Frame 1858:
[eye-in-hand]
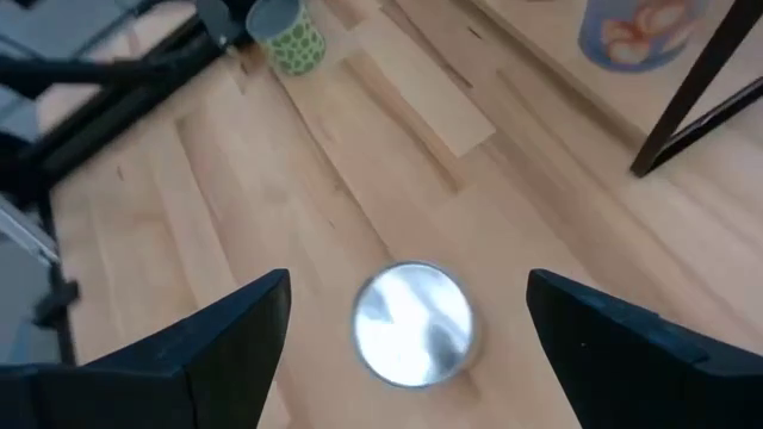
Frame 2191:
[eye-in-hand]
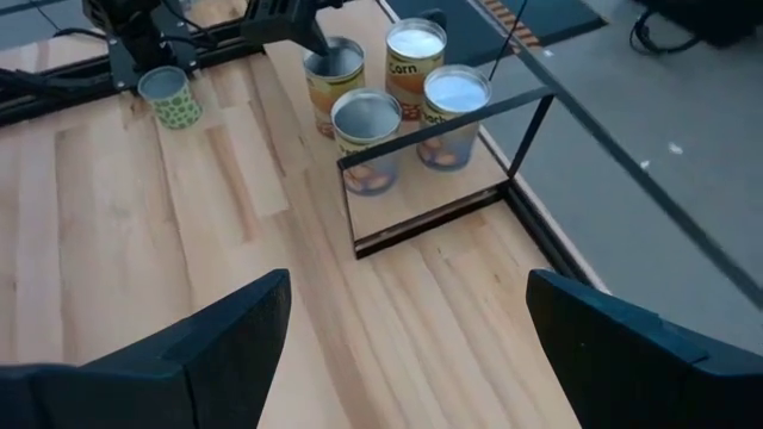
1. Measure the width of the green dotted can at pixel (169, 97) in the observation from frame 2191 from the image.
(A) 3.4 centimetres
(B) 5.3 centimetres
(B) 5.3 centimetres
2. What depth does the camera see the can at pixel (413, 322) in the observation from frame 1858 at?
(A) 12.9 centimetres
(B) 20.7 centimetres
(B) 20.7 centimetres
